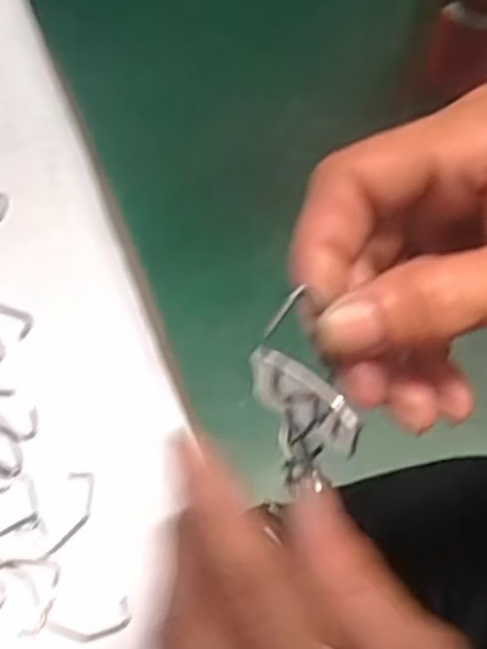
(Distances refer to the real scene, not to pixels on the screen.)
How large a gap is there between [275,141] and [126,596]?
3.951 ft

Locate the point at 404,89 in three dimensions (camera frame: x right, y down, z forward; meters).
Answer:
(0.289, -0.424, 1.516)

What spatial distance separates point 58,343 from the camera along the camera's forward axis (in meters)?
0.368

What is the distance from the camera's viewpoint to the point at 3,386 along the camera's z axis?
0.356 meters

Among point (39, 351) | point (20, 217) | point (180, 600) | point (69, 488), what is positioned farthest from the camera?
point (20, 217)

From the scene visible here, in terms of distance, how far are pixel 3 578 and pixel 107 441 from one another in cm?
7.6

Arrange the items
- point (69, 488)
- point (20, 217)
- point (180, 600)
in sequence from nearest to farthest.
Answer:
point (180, 600)
point (69, 488)
point (20, 217)

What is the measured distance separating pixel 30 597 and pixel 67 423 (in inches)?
3.19

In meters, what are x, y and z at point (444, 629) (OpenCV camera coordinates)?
(0.051, 0.078, 0.192)

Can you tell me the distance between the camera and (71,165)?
16.63 inches

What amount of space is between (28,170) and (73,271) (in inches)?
2.78

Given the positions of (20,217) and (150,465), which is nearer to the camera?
(150,465)

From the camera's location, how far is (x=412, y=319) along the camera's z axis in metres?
0.186

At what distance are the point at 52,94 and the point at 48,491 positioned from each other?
0.232 metres

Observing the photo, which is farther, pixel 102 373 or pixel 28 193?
pixel 28 193

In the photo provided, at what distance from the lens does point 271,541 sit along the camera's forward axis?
0.595 feet

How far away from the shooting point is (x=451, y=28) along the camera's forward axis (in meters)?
1.421

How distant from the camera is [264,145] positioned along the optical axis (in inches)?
56.06

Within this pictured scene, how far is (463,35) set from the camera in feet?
4.701

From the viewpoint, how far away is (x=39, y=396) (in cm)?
35.4

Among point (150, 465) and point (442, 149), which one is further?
point (150, 465)

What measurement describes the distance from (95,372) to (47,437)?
0.039 m

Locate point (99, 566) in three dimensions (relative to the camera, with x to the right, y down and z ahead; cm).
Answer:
(-6.2, 10.5, 31.7)
